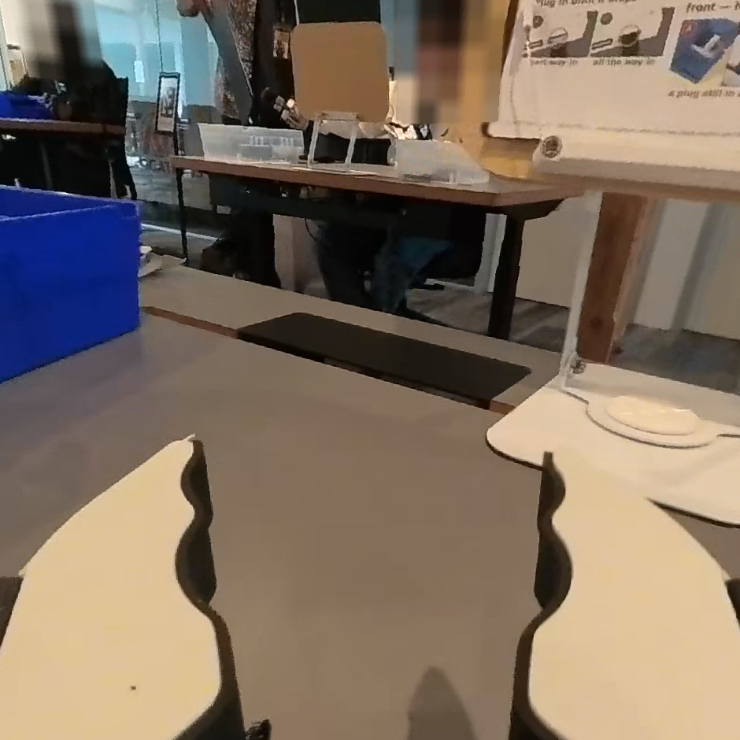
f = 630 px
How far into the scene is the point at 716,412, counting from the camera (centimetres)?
46.2 cm
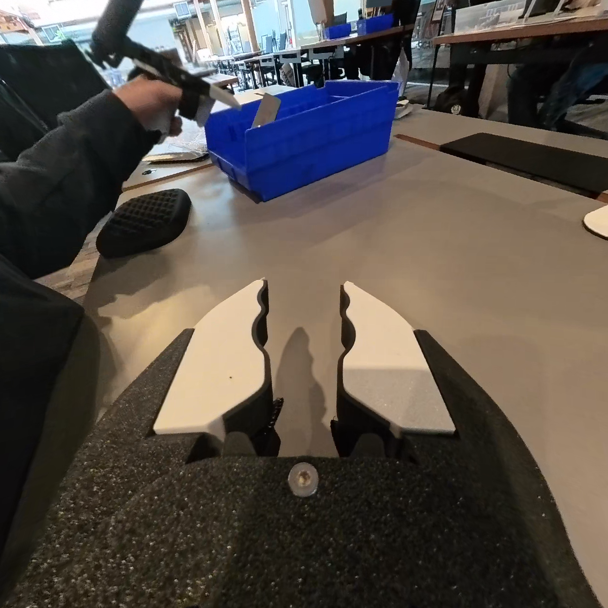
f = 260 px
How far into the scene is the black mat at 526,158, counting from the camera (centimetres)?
38.4 cm
